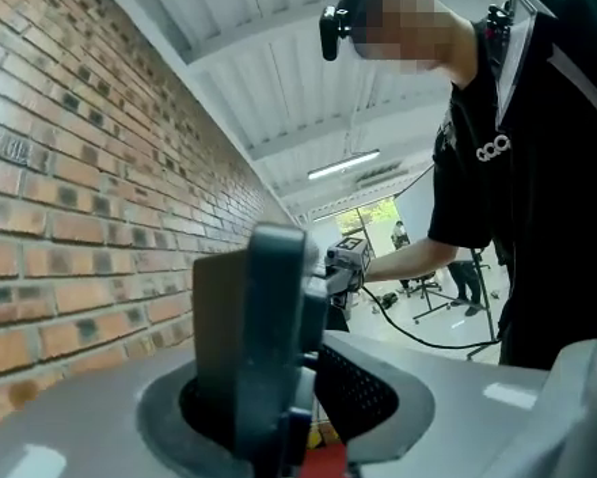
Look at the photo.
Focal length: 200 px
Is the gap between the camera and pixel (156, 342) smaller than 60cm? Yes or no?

Yes

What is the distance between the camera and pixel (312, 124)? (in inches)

About 100.7in

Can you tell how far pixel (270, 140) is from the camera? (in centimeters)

About 260.7cm

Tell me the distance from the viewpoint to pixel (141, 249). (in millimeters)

About 417mm

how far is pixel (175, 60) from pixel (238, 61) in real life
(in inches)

About 24.5in

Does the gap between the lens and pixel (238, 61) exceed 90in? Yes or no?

No

